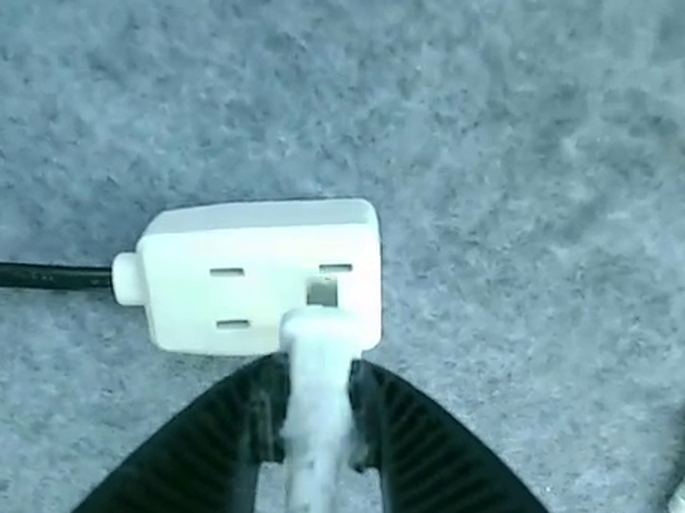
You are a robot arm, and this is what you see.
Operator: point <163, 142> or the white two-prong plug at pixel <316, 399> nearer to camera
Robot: the white two-prong plug at pixel <316, 399>
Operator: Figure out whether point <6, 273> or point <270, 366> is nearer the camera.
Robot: point <270, 366>
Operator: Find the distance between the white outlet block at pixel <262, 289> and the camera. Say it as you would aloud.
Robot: five inches
